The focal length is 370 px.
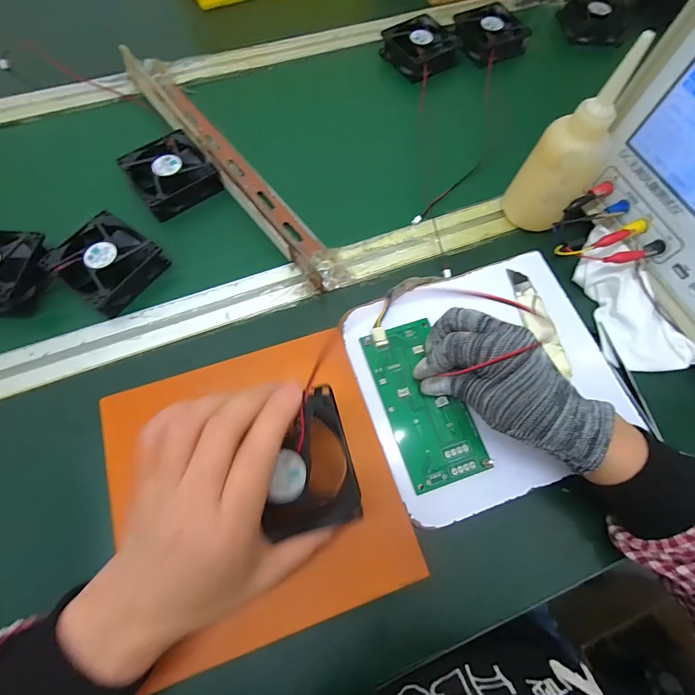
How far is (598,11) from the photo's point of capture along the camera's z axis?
1.683 ft

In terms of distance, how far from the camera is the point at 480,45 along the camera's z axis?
0.496m

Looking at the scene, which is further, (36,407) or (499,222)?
(36,407)

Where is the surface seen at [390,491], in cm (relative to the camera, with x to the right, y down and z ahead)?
(3.2, 10.9, 28.2)

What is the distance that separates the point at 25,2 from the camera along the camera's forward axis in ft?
2.252

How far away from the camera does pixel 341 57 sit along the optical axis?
0.501m

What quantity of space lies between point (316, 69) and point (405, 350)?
428mm

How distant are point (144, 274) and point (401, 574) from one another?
1.119 feet

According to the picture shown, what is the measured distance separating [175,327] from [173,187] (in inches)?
5.98

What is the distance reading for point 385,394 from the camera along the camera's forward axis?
31.1cm

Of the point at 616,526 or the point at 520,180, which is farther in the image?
the point at 520,180

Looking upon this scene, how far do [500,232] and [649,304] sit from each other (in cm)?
15.1

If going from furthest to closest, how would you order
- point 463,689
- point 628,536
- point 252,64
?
point 252,64
point 628,536
point 463,689

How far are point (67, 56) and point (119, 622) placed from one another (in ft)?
3.427

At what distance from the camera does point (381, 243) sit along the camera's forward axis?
1.266 ft

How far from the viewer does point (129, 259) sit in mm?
352

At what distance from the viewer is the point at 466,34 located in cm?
49.6

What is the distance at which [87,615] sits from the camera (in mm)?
185

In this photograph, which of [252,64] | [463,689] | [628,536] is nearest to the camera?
[463,689]

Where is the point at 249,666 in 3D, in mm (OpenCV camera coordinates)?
(-65, 212, 247)

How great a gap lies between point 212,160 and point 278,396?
0.307 m

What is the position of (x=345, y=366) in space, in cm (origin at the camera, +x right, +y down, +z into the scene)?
(-0.2, 1.6, 31.9)

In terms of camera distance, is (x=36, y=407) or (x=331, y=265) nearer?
(x=331, y=265)
